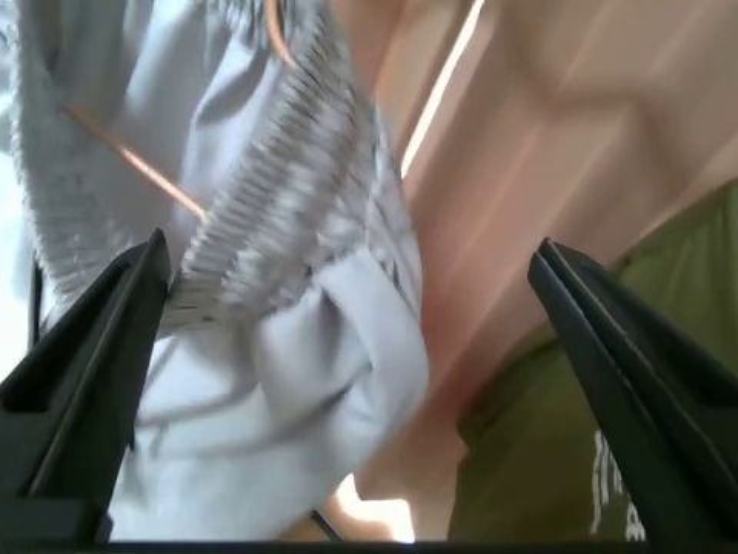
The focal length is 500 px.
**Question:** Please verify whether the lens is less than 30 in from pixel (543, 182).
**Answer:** yes

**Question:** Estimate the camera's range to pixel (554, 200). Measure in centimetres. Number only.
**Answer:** 57.9

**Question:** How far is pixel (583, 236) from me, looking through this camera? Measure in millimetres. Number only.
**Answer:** 584

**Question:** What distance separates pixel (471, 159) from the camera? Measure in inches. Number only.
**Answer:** 22.6

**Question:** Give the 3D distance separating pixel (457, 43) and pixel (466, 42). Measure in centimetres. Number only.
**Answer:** 1.5

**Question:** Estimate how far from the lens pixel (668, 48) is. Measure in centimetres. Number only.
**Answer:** 46.1

